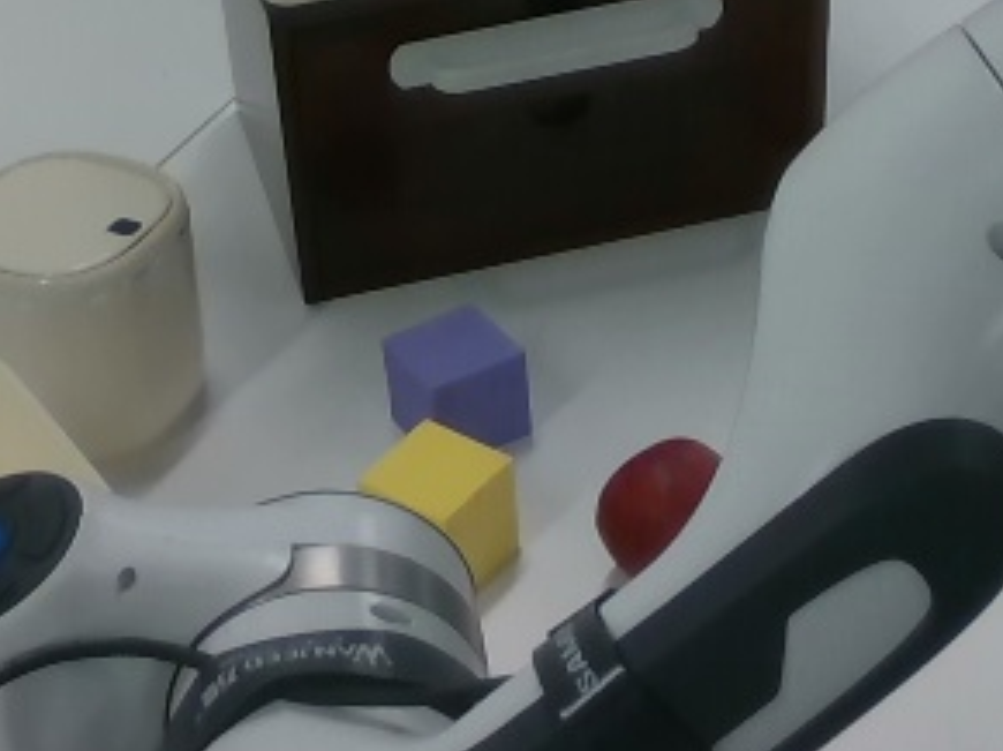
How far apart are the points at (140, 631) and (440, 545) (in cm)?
9.6
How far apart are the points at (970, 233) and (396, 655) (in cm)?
19.2
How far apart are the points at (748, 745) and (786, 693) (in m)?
0.017
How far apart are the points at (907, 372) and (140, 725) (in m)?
0.244
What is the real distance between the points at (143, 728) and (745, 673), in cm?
18.9
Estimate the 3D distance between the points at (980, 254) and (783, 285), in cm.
5.1
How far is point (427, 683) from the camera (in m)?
0.572
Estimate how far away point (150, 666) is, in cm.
60.0
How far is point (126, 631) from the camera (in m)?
0.592
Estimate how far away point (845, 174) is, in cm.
54.3
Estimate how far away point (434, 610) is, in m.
0.601
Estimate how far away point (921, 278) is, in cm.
51.4
